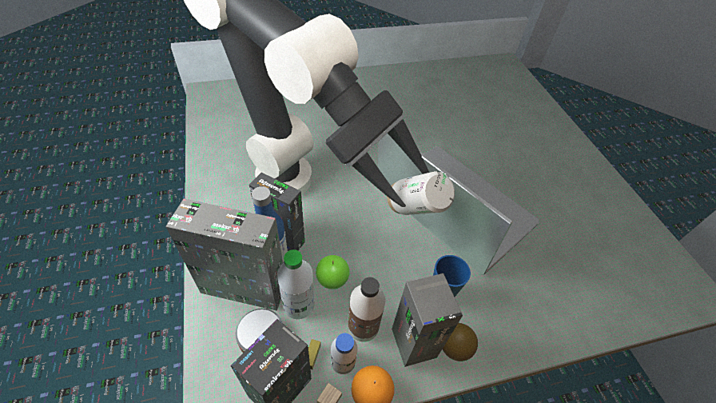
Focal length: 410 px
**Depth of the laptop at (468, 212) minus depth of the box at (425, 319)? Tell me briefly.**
It's 7 inches deeper.

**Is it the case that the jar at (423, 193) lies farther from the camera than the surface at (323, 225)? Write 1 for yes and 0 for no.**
0

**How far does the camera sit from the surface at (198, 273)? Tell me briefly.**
Roughly 29 inches from the viewpoint.

